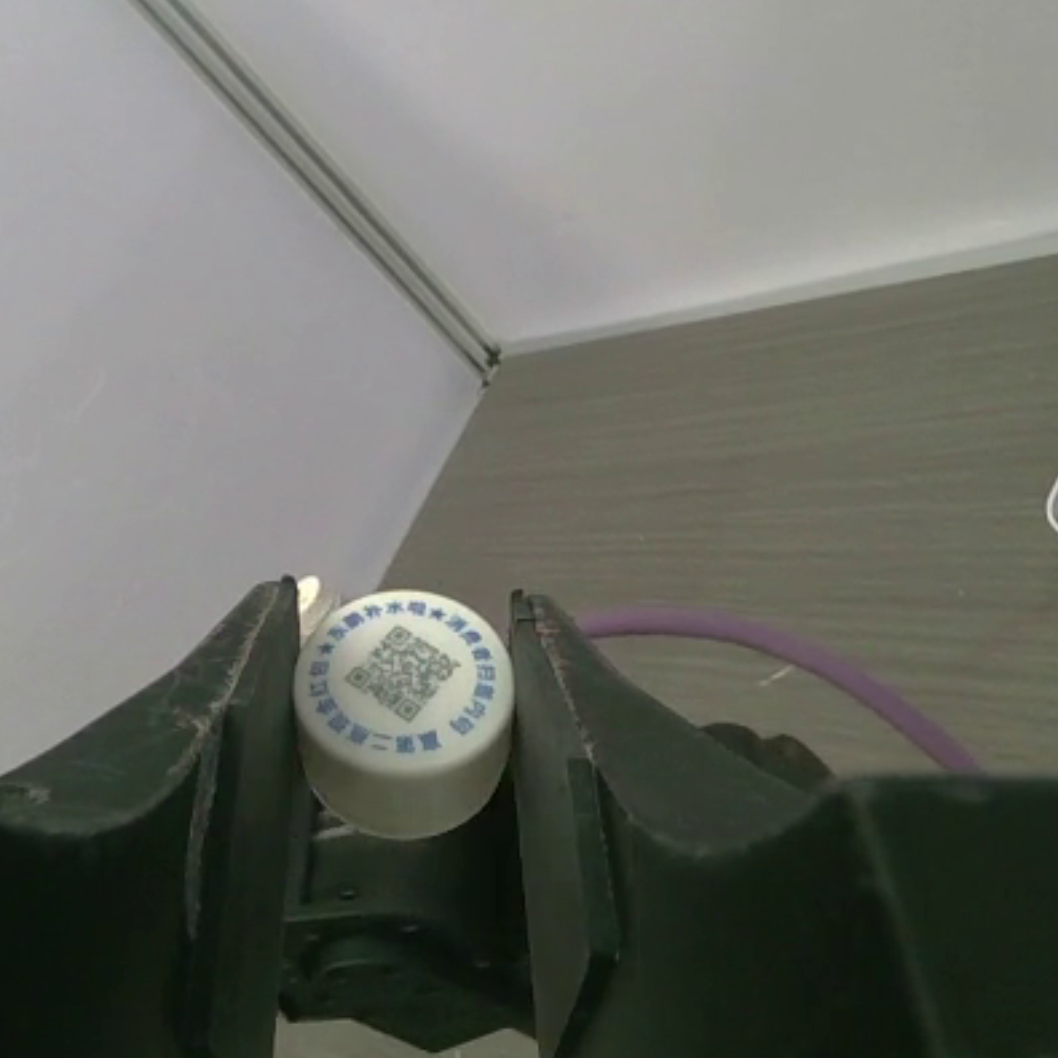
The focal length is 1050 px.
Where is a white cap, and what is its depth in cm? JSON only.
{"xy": [405, 678], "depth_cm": 13.2}
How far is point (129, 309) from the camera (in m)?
0.90
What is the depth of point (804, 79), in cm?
70.6
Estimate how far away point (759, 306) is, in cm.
85.1
